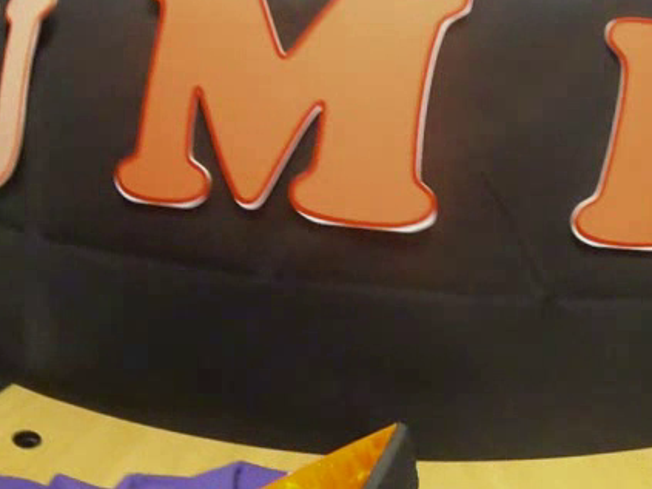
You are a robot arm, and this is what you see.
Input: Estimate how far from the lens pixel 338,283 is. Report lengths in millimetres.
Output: 550
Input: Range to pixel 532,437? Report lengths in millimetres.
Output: 599
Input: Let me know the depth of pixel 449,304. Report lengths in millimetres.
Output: 543
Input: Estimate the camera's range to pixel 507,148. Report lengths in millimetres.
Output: 478
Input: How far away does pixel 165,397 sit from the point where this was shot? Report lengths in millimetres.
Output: 650
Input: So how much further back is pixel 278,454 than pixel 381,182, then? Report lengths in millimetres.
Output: 154
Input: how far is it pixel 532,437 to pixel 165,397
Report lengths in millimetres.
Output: 514
